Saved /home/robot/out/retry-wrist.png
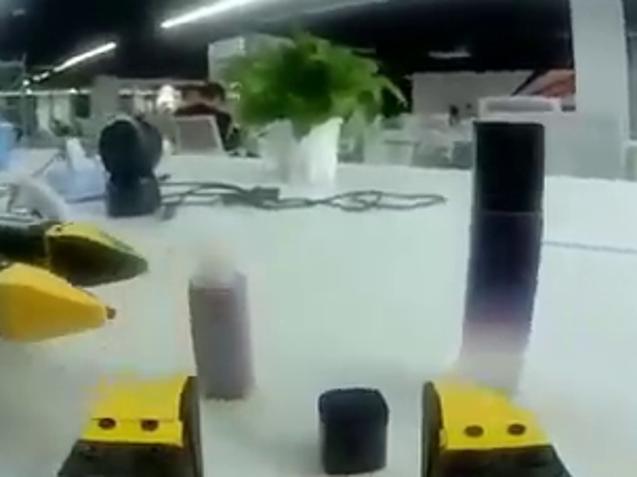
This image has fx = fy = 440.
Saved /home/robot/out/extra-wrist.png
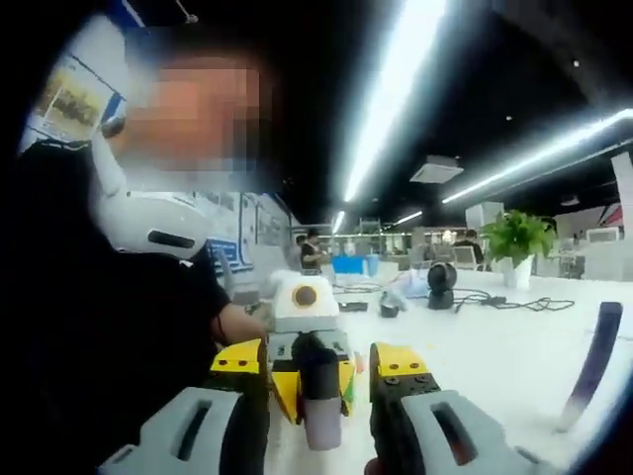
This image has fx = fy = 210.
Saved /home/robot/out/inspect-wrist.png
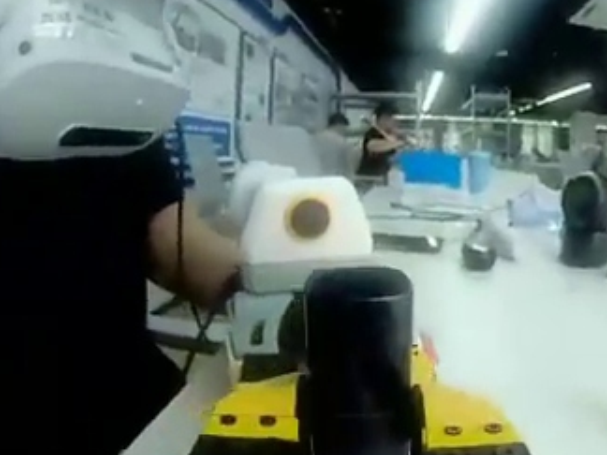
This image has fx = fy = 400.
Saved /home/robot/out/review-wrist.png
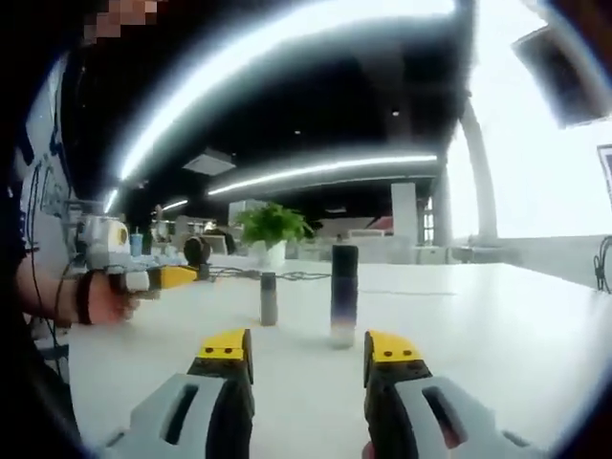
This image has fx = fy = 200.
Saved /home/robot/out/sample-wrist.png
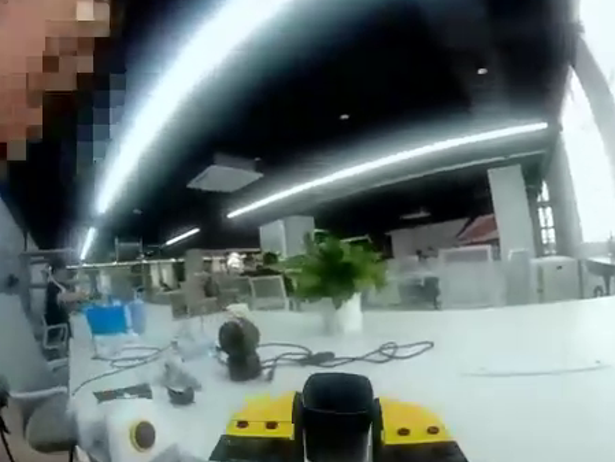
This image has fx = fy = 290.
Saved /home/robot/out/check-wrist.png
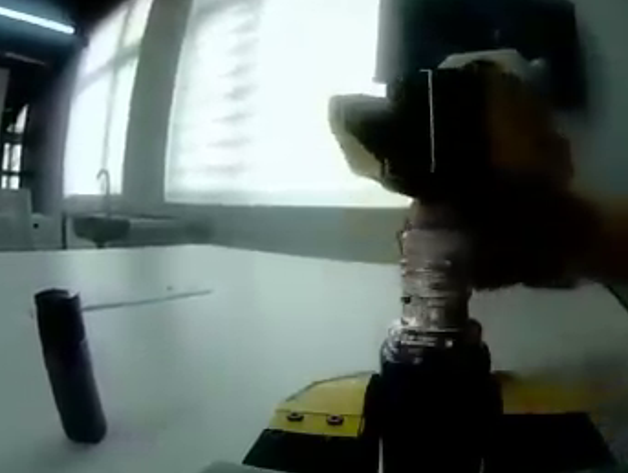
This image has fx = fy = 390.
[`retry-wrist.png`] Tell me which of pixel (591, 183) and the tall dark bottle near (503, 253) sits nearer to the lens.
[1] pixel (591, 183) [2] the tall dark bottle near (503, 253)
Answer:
[2] the tall dark bottle near (503, 253)
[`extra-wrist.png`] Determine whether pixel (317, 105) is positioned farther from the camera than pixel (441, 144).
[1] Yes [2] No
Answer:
[2] No
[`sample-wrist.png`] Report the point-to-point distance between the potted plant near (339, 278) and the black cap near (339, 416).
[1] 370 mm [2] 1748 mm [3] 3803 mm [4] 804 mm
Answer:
[4] 804 mm
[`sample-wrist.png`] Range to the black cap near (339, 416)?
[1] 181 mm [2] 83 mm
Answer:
[2] 83 mm
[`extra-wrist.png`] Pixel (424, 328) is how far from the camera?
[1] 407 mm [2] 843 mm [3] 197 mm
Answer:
[1] 407 mm
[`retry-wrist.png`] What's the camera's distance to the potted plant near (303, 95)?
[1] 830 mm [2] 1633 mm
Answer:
[1] 830 mm
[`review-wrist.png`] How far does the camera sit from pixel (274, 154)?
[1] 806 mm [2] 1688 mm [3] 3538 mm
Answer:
[3] 3538 mm
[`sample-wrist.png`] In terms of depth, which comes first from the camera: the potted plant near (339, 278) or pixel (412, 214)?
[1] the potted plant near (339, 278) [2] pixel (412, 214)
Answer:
[1] the potted plant near (339, 278)
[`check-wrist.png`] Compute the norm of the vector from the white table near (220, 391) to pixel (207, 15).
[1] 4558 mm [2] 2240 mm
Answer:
[2] 2240 mm
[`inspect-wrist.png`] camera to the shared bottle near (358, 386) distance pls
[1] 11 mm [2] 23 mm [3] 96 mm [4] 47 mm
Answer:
[3] 96 mm
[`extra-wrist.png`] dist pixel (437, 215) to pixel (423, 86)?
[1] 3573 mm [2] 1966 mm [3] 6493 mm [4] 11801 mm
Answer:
[1] 3573 mm
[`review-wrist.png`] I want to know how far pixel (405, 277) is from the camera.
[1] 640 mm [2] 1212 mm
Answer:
[1] 640 mm
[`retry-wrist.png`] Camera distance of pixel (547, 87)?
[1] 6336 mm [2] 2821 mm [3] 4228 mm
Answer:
[3] 4228 mm
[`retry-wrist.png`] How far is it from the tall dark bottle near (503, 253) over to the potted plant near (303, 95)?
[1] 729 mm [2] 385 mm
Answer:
[1] 729 mm
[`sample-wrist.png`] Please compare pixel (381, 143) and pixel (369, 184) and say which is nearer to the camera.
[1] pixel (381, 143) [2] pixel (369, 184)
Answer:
[1] pixel (381, 143)
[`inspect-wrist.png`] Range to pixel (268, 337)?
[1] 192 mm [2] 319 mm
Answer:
[1] 192 mm
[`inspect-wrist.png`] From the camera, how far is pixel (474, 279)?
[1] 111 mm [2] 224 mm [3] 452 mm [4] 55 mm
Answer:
[3] 452 mm
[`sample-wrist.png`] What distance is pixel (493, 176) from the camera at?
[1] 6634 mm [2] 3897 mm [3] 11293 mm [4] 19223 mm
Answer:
[2] 3897 mm
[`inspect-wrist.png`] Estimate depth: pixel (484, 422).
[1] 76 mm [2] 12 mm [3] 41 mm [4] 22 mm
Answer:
[1] 76 mm
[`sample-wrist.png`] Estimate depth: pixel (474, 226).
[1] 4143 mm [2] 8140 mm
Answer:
[1] 4143 mm
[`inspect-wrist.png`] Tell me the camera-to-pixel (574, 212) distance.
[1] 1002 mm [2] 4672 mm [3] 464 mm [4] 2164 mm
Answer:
[3] 464 mm
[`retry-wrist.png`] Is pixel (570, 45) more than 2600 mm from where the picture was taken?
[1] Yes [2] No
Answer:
[1] Yes
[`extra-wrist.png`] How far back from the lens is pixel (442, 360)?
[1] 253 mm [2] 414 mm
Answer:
[1] 253 mm
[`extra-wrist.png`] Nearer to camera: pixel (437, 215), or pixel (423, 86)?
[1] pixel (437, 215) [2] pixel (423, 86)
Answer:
[2] pixel (423, 86)
